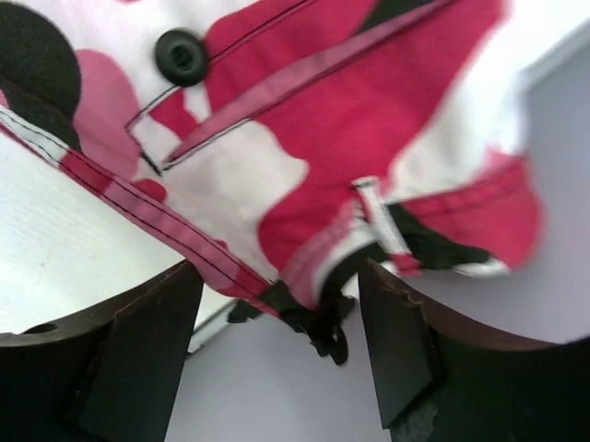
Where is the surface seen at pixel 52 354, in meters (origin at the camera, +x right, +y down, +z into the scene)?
(-0.039, 0.021, 0.058)

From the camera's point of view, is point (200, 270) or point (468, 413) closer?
point (468, 413)

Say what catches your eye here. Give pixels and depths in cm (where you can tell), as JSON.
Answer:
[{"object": "black button", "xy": [181, 53], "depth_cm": 13.2}, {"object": "cloth", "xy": [323, 138], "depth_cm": 15.4}, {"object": "dangling black cord", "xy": [323, 327]}]

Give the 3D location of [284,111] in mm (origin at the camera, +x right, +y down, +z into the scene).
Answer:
(-5, -47, 149)

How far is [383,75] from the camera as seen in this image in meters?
0.15

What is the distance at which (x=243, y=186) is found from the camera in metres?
0.16

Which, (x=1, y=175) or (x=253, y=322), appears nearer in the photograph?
(x=1, y=175)

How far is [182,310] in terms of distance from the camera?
12.4cm

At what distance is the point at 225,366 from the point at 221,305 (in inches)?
2.60

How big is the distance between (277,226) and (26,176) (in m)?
0.12

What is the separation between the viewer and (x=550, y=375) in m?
0.04

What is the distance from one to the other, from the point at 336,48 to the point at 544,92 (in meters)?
0.14

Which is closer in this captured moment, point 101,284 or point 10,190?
point 10,190

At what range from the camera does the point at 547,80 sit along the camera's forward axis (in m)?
0.21

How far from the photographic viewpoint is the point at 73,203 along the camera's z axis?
0.570 feet

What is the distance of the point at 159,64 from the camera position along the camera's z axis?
13.2 centimetres

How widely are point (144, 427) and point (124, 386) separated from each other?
0.063 feet

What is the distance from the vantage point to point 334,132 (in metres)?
0.15
